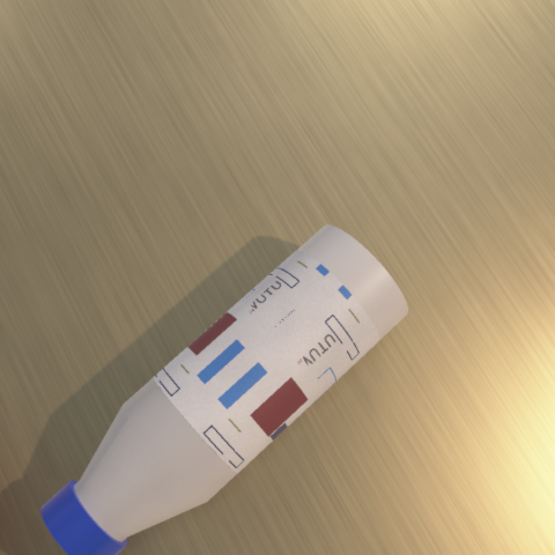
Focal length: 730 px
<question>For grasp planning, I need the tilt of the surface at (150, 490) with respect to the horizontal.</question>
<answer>32°</answer>
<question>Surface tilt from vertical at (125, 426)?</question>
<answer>46°</answer>
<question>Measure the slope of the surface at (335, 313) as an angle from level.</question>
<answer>18°</answer>
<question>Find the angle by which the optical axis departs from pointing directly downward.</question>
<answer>15°</answer>
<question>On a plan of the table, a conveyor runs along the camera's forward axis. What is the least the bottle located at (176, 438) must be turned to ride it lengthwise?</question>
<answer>48°</answer>
